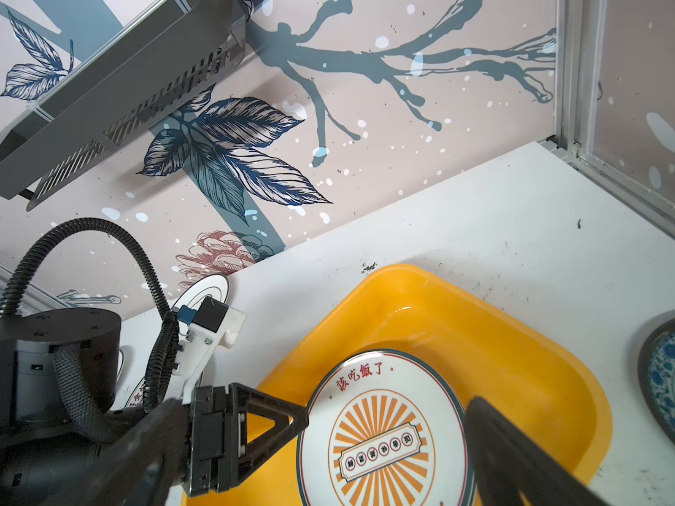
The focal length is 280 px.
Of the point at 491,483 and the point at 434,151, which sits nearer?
the point at 491,483

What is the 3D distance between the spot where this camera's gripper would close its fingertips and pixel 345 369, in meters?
0.272

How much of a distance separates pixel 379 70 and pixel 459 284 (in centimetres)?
33.1

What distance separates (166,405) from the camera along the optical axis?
86 mm

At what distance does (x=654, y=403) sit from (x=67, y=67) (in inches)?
31.44

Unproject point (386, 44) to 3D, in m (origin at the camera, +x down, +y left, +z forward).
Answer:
(-0.295, -0.073, 0.431)

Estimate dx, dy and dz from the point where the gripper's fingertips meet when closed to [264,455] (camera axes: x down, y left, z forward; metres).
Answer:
(0.099, 0.054, 0.127)

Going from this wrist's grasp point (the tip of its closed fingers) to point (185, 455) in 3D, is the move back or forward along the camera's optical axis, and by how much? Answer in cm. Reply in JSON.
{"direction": "forward", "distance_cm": 9.5}

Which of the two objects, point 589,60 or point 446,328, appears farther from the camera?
point 589,60

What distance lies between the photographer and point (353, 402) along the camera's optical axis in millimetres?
330

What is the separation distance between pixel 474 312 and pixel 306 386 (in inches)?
8.57

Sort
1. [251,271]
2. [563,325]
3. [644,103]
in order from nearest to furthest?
[563,325] → [644,103] → [251,271]

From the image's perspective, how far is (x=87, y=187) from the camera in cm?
54.0

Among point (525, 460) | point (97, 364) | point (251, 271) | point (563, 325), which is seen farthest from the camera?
point (251, 271)

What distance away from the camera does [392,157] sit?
1.776 ft

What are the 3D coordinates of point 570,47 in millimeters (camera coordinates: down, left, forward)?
(-279, -339, 427)

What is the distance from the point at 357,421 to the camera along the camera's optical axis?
1.035 ft

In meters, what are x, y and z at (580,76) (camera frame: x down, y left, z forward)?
(-0.250, -0.367, 0.444)

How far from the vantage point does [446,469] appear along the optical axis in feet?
0.845

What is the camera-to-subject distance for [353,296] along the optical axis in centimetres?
36.4

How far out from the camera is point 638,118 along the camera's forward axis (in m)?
0.391

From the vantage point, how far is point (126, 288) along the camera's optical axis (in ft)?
2.309

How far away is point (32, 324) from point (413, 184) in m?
0.558

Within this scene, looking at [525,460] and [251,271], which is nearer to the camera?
[525,460]

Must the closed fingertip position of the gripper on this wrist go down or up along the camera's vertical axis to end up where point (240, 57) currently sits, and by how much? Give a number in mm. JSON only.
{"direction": "up", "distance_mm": 251}

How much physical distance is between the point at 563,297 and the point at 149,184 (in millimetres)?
686

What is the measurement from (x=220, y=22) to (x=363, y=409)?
41.1 cm
